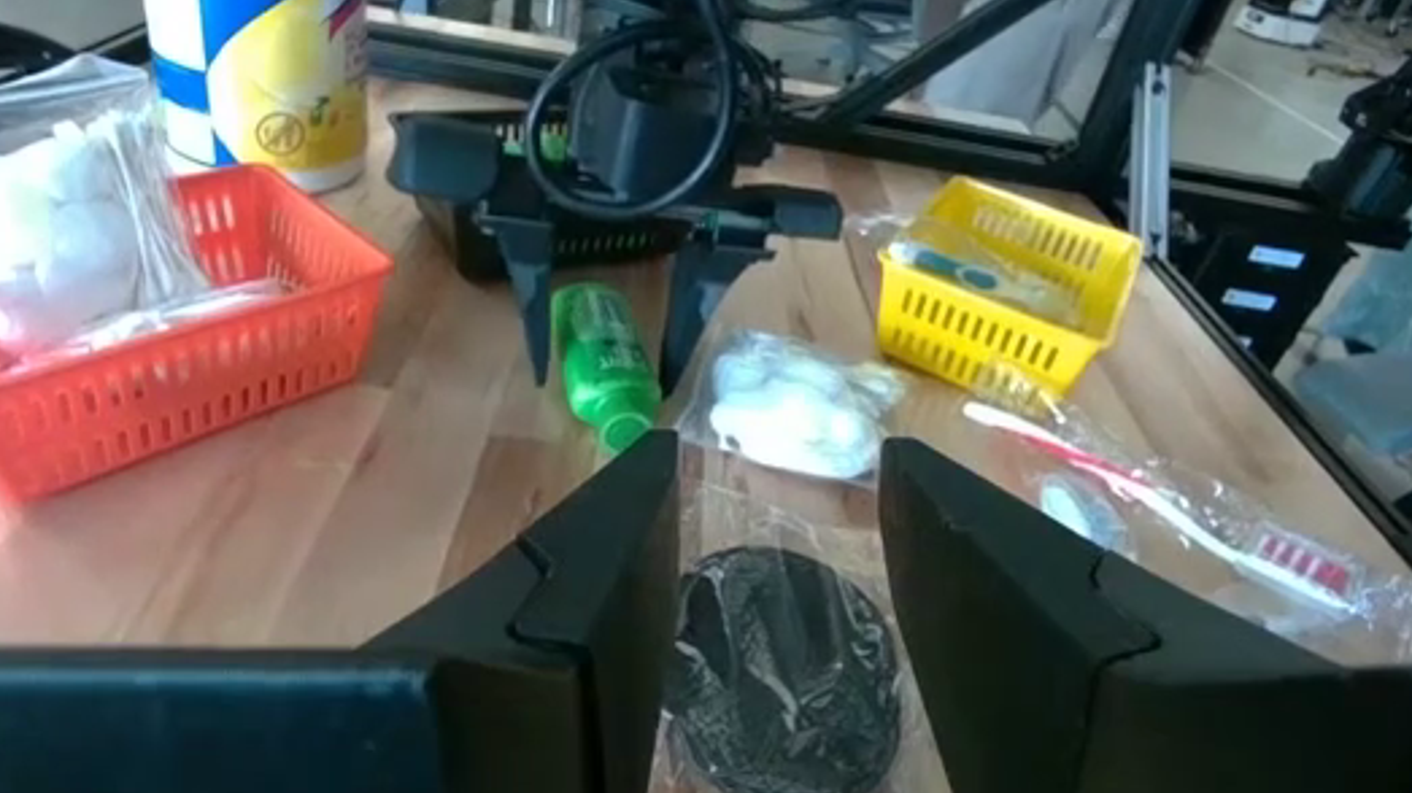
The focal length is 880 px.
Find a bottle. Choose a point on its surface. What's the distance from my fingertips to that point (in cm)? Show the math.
Where the fingertips would meet: pixel (784, 489), depth ≈ 11.0 cm
Bottle: pixel (606, 362), depth ≈ 36.3 cm
Ahead = object depth − fingertip depth = 36.3 − 11.0 = 25.3 cm
Right of the fingertips ≈ -5.0 cm
Down from the fingertips ≈ -0.8 cm
Distance = √(ahead² + right² + down²) = √(25.3² + (-5.0)² + (-0.8)²) = 25.8 cm
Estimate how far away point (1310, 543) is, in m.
0.33
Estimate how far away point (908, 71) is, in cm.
66.5
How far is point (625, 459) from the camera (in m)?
0.10
